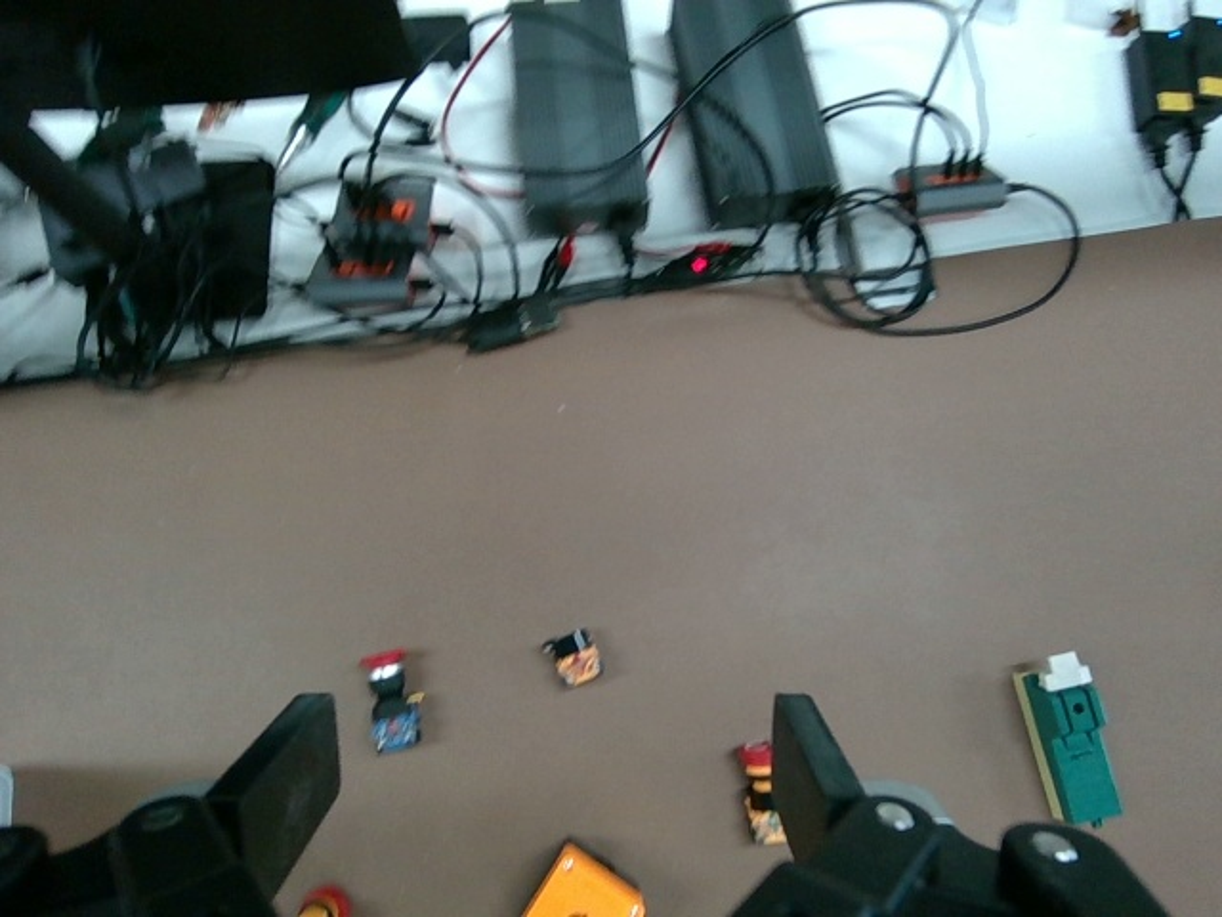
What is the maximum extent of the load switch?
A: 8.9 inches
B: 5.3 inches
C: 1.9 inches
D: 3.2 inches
B: 5.3 inches
